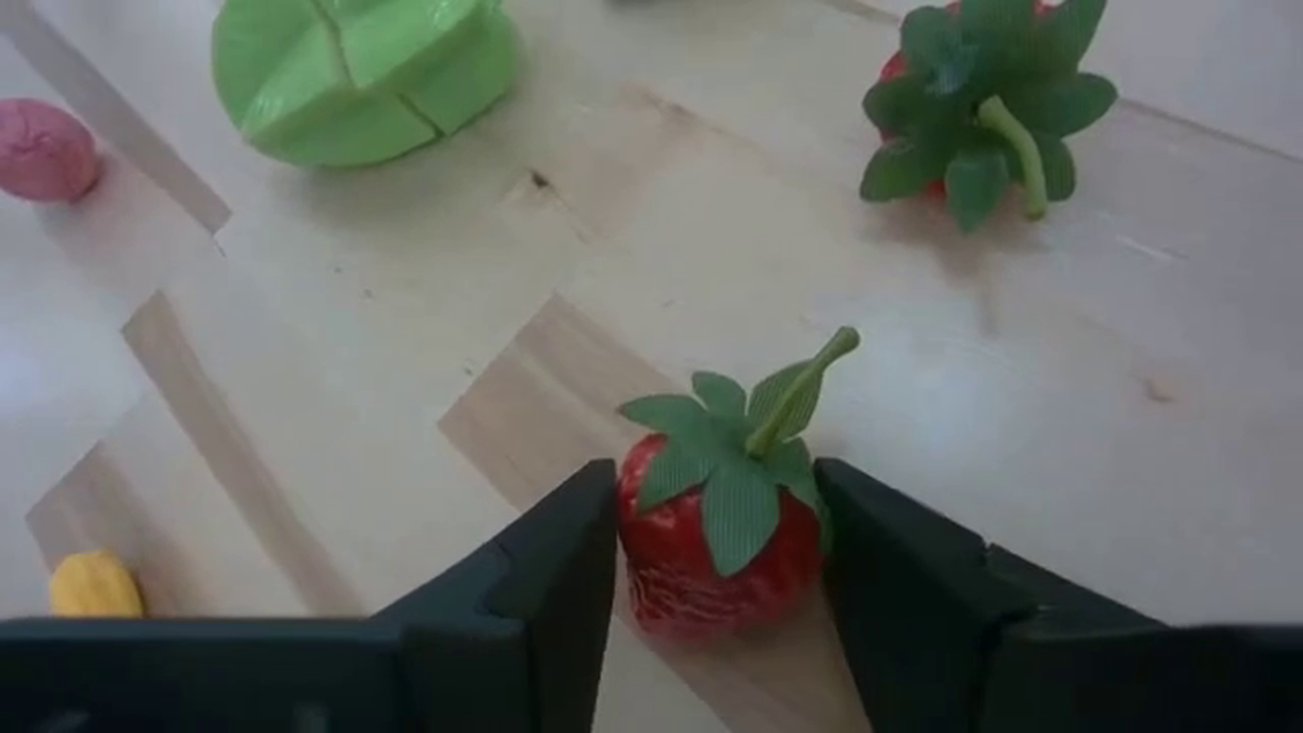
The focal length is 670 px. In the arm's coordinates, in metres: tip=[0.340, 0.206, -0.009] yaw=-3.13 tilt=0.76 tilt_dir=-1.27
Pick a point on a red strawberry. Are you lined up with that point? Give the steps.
Red strawberry: at (717, 534)
Where the gripper would land if lowered vertically: (719, 483)
Offset right in the image ≈ 0.002 m
Offset up in the image ≈ -0.010 m
Image right, in the arm's axes = (cos(yaw), sin(yaw)) = (cos(-3.13), sin(-3.13)) = (-1.000, -0.012)
Image up, in the arm's axes = (-sin(yaw), cos(yaw)) = (0.012, -1.000)
Move = offset right × image right + offset up × image up = 0.002 × (-1.000, -0.012) + (-0.010) × (0.012, -1.000) = (-0.002, 0.010) m
Goal = tip + move = (0.340, 0.206) + (-0.002, 0.010) = (0.338, 0.216) m
Length of the move = √((-0.002)² + 0.010²) = 0.010 m
Lined up (within 0.02 m)? 0.010 < 0.02, so yes
